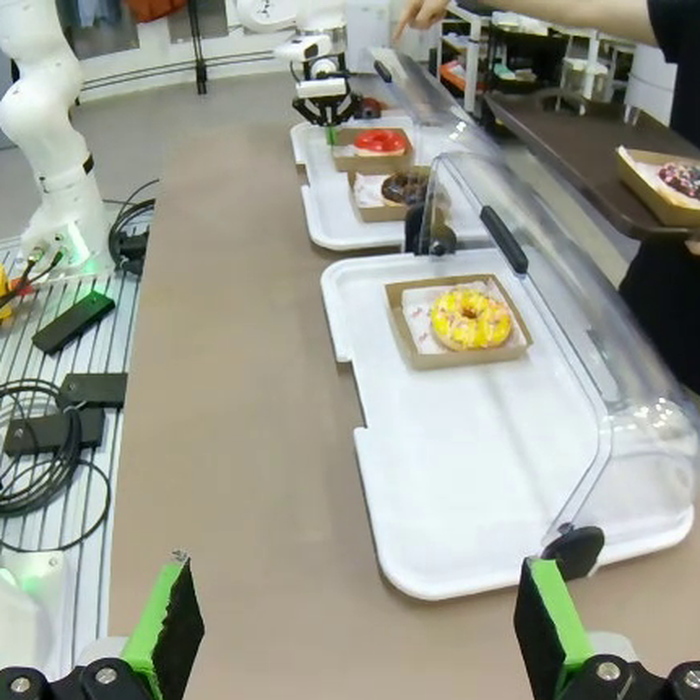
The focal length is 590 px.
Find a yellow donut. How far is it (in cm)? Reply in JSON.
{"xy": [468, 317], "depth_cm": 66.4}
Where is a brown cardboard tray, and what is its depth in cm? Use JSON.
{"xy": [421, 361], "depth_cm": 63.3}
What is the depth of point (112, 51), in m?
3.589
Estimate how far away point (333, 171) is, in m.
0.957
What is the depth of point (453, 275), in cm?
70.8
